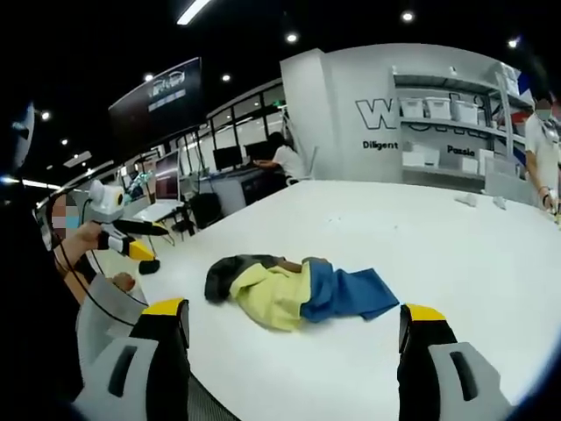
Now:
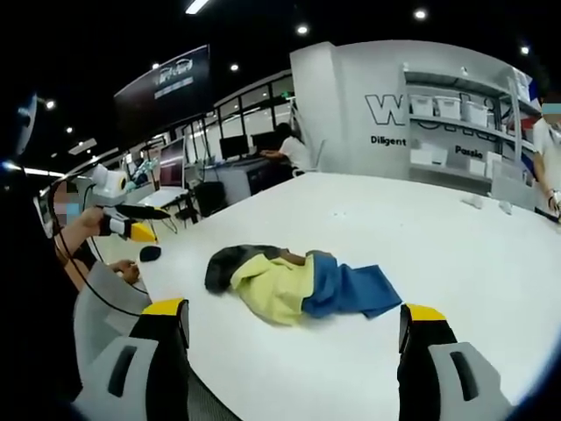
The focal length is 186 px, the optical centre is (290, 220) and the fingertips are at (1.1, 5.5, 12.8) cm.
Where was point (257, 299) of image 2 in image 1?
[256, 307]
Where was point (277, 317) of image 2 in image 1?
[276, 323]
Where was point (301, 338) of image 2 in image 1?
[299, 342]
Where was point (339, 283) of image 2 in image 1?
[335, 288]
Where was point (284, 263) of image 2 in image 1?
[281, 271]
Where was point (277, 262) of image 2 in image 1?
[274, 271]
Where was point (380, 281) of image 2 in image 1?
[376, 283]
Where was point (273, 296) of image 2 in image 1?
[271, 303]
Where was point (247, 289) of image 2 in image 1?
[246, 298]
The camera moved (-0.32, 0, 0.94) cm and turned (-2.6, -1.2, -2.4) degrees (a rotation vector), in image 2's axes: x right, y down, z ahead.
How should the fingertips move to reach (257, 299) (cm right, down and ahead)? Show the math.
Match in image 1: (256, 307)
Lens distortion: small
Without the rotation = (256, 307) rotated by (2.6, 1.2, 2.4) degrees = (257, 295)
Disparity in y = 295 - 299 = -4 px, too small to triangulate
Depth by eye ≈ 30.0 cm
Right of the camera ≈ -5.9 cm
Down from the camera ≈ 13.9 cm
Offset = (right, down, depth) - fingertips = (-5.9, 13.9, 30.0) - (1.1, 5.5, 12.8) = (-7.0, 8.4, 17.2) cm
Between the fingers? no
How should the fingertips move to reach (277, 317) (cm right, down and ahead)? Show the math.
Match in image 1: (276, 323)
Lens distortion: too large to triangulate
Depth by eye ≈ 26.9 cm
Right of the camera ≈ -2.2 cm
Down from the camera ≈ 15.6 cm
Offset = (right, down, depth) - fingertips = (-2.2, 15.6, 26.9) - (1.1, 5.5, 12.8) = (-3.3, 10.1, 14.1) cm
Between the fingers? no
